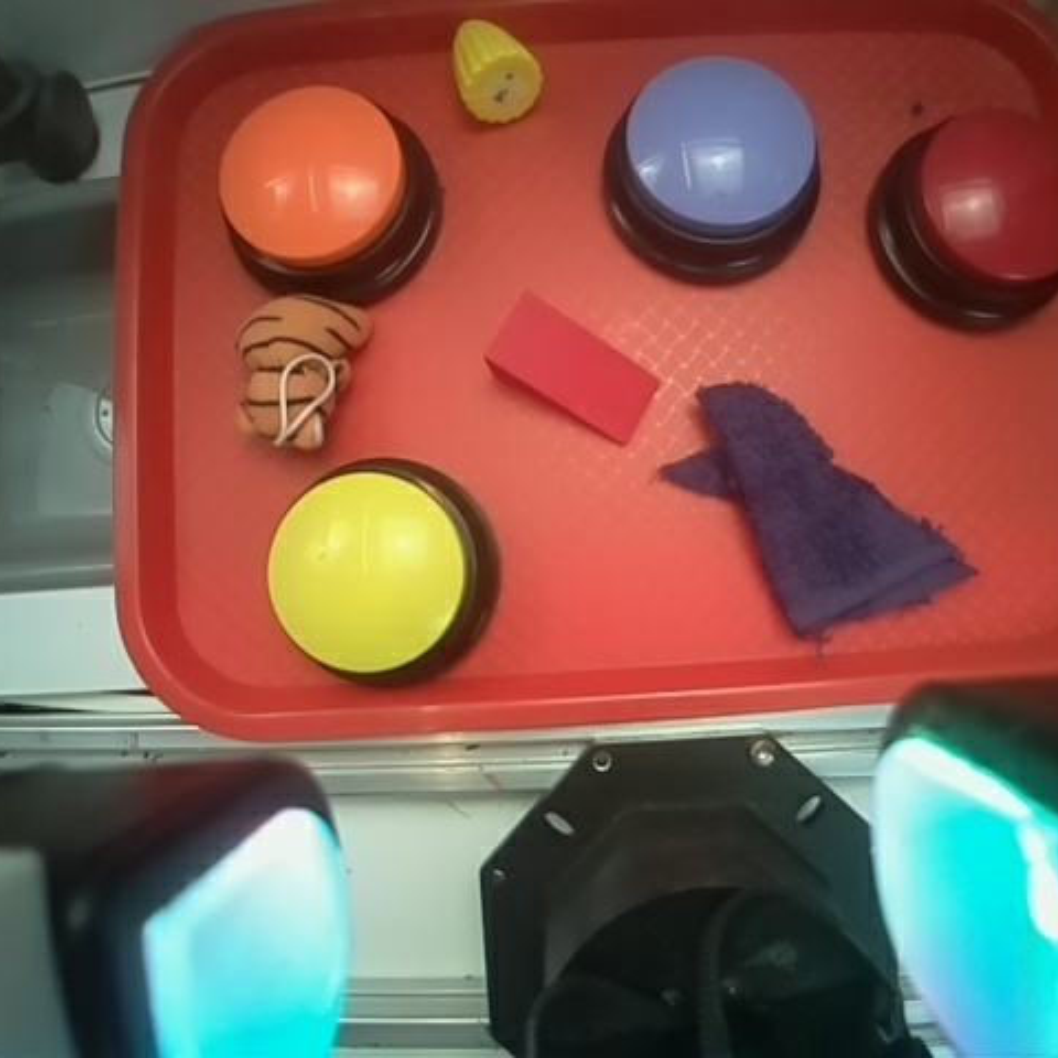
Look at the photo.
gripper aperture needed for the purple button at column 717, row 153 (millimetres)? roughly 76 mm
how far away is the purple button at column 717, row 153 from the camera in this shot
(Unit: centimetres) roughly 27.1 cm
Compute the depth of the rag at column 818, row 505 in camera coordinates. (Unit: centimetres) roughly 28.9 cm
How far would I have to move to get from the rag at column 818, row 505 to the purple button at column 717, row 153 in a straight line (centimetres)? roughly 14.1 cm
